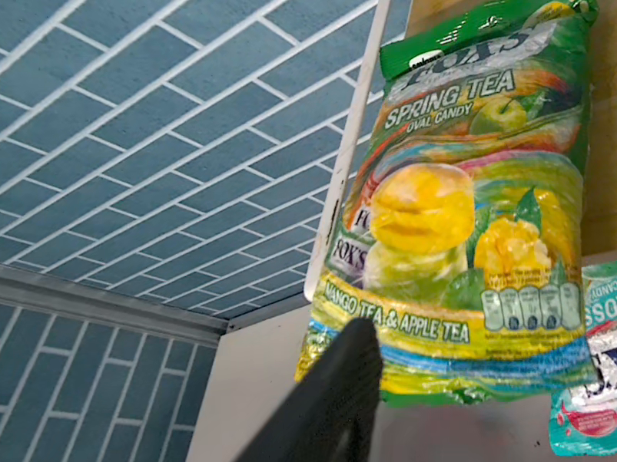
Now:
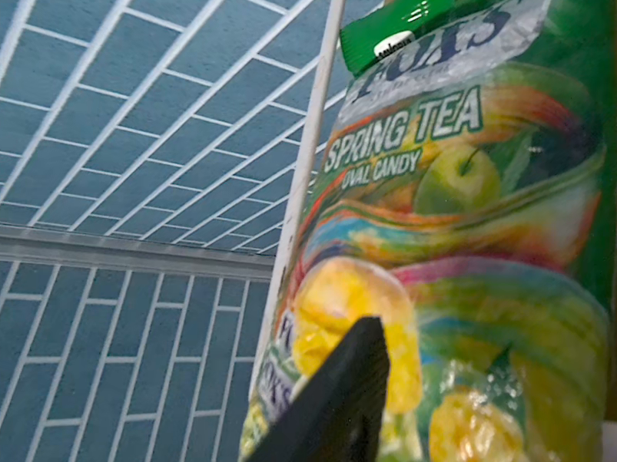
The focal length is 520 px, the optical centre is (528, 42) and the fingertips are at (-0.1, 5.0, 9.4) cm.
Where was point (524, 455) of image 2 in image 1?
[539, 240]
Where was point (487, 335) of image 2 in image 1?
[521, 184]
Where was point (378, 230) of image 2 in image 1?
[443, 146]
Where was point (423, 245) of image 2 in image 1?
[477, 149]
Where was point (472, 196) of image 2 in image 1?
[508, 123]
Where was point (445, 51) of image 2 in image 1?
[481, 55]
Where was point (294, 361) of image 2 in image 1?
[371, 233]
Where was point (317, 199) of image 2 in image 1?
[380, 144]
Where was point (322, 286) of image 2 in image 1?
[397, 185]
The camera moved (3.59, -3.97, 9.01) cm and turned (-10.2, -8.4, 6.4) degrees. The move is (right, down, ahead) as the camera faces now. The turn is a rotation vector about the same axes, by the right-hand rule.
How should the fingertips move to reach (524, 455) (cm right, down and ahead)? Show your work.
Same point in image 1: (539, 240)
Lens distortion: small
With the camera's turn undone = (539, 240) rotated by (10.2, 8.4, -6.4) degrees = (630, 136)
Parallax in y = 136 - 455 = -319 px
Pixels from centre = 136 - 42 = 94 px
Depth = (focal length · move down - pixels from centre · move ahead) / parallax = (520 · (-3.97) - 94 · 9.01) / (-319) = (-2064.4 - 846.94) / (-319) = -2911.34 / (-319) = 9.1 cm
Right of the camera ≈ -0.1 cm
Down from the camera ≈ 6.8 cm
From the fingertips = (right, down, depth) - fingertips = (-0.1, 6.8, 9.1) - (-0.1, 5.0, 9.4) = (0.0, 1.8, -0.3) cm
Would closing now pinch that exact spot? maybe
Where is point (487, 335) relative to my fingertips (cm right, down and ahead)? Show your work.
Same point in image 1: (521, 184)
Lens distortion: small
With the camera's turn undone = (521, 184) rotated by (10.2, 8.4, -6.4) degrees = (607, 85)
Parallax in y = 85 - 335 = -250 px
Pixels from centre = 85 - 42 = 43 px
Depth = (focal length · move down - pixels from centre · move ahead) / parallax = (520 · (-3.97) - 43 · 9.01) / (-250) = (-2064.4 - 387.43) / (-250) = -2451.83 / (-250) = 9.8 cm
Right of the camera ≈ -0.8 cm
Down from the camera ≈ 5.2 cm
From the fingertips = (right, down, depth) - fingertips = (-0.8, 5.2, 9.8) - (-0.1, 5.0, 9.4) = (-0.7, 0.2, 0.4) cm
Would closing now pinch that exact spot? yes
